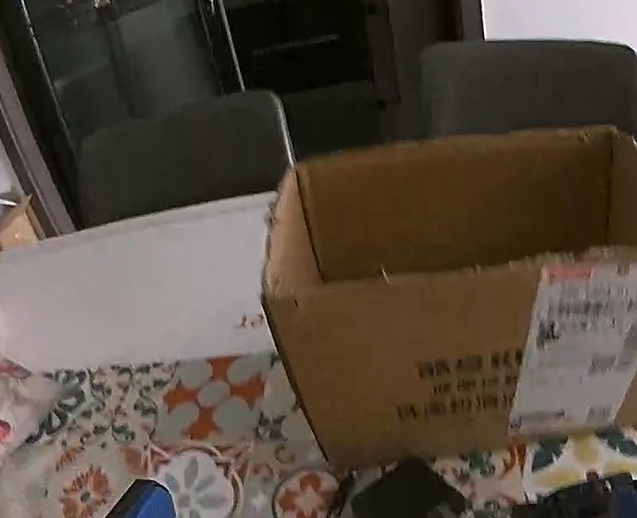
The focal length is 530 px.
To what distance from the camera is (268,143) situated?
2.391 ft

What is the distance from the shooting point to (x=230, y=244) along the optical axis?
0.618 metres

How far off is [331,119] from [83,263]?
8.173ft

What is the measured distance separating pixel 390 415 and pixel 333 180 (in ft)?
0.550

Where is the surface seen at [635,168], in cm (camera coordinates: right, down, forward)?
(20.6, -6.7, 30.4)

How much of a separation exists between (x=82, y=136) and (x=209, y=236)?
139.0 centimetres

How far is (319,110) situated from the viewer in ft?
10.241

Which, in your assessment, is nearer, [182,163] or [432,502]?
[432,502]

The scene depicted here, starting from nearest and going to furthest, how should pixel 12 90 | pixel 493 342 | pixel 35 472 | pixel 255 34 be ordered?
pixel 493 342 → pixel 35 472 → pixel 12 90 → pixel 255 34

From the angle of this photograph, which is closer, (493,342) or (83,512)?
(493,342)

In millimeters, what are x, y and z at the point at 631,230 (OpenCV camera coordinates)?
(215, -26, 324)

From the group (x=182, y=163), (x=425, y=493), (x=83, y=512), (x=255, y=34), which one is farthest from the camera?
(x=255, y=34)

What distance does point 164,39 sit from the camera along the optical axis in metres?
1.535

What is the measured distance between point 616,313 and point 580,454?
0.399 ft

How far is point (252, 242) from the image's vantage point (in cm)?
61.1

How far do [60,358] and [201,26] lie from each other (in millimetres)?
1274

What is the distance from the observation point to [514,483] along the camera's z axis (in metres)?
0.293

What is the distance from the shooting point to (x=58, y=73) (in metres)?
1.609

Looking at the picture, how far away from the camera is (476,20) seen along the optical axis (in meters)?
1.279

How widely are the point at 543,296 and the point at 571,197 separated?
0.514 feet

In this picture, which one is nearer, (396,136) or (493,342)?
(493,342)

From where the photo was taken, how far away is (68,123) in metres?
1.723

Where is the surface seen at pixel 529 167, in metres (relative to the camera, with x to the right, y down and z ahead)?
(0.144, -0.066, 0.345)
